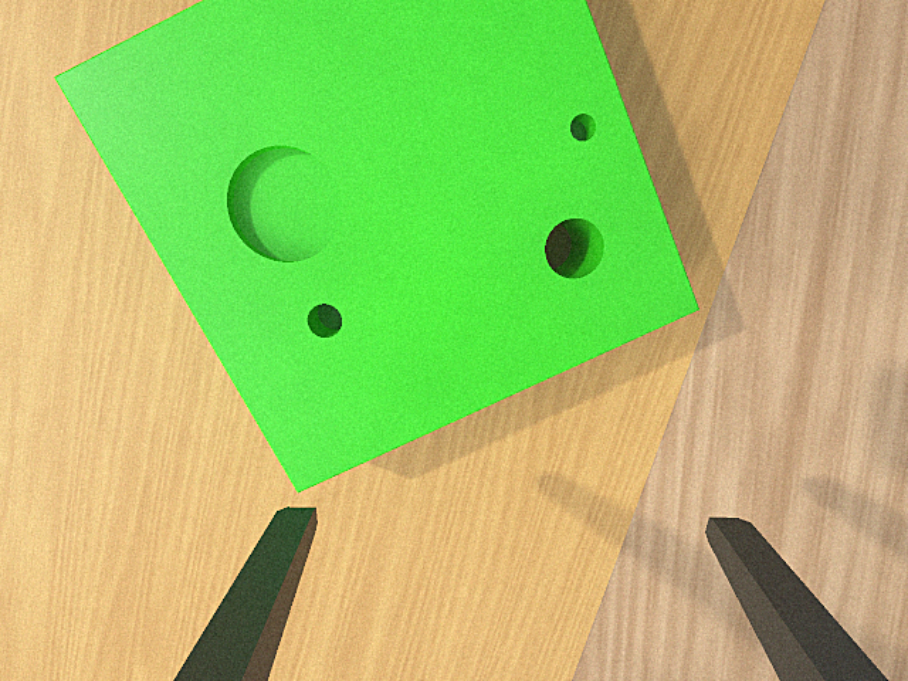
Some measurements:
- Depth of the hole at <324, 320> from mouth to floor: 1.1 centimetres
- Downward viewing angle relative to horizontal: 78°
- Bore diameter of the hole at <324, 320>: 0.8 centimetres
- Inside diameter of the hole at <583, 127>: 0.5 centimetres
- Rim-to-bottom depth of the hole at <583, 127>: 0.7 centimetres
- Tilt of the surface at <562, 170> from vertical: 90°
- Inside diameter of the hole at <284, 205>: 2.4 centimetres
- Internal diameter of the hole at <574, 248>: 1.3 centimetres
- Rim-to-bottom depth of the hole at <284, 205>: 0.4 centimetres
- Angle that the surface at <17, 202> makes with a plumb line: 90°
